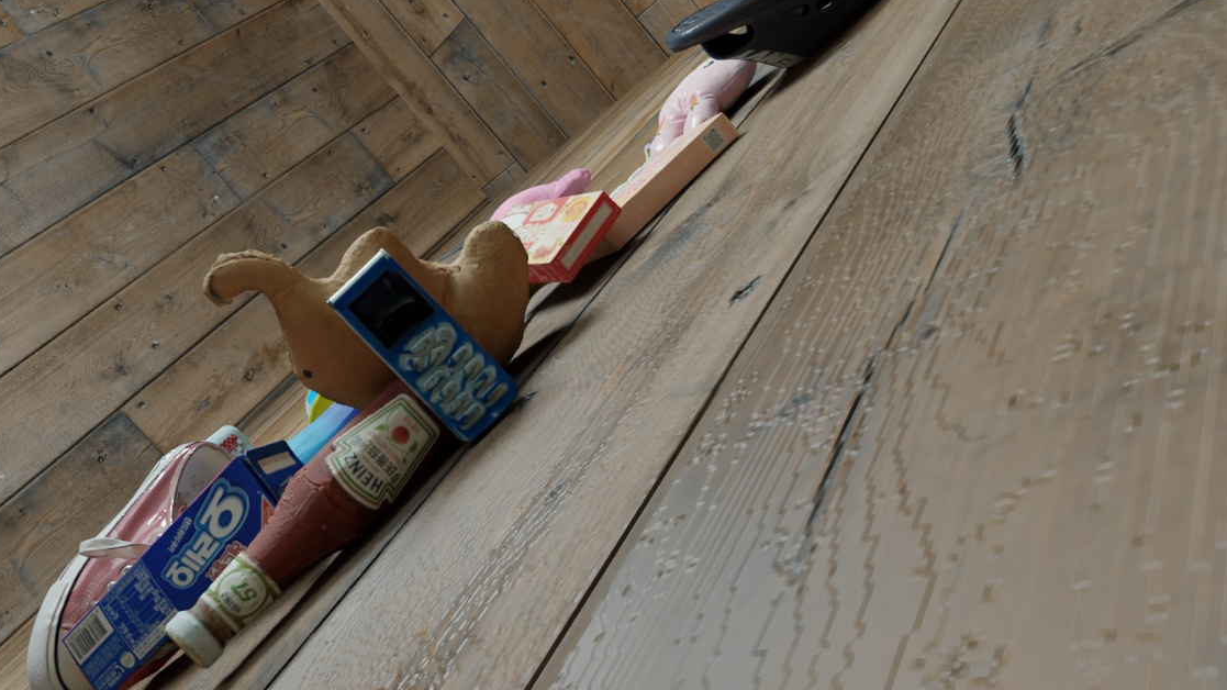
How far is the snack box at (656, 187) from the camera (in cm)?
86.0
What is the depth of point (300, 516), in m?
0.577
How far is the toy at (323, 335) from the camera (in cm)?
67.8
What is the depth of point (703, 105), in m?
1.003
